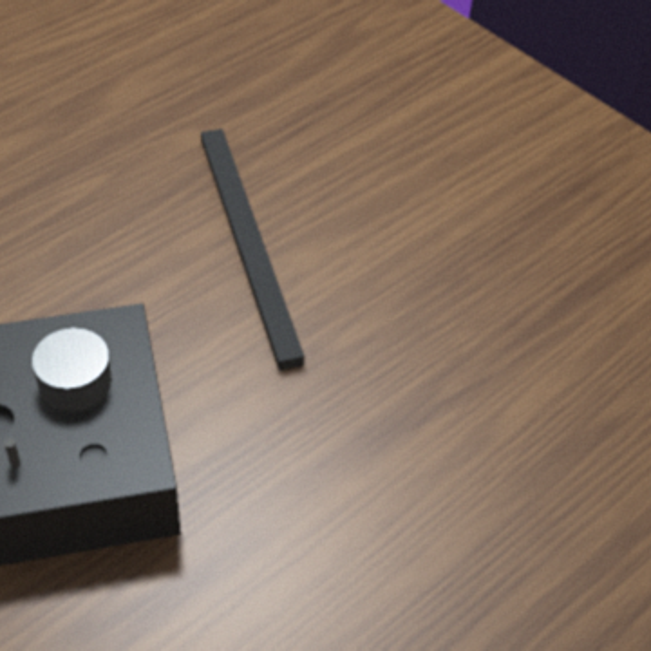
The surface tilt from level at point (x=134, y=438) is 0 degrees.
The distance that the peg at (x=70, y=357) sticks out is 2 cm.
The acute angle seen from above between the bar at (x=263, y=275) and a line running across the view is 73 degrees.
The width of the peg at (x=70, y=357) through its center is 4 cm.
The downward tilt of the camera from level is 50 degrees.
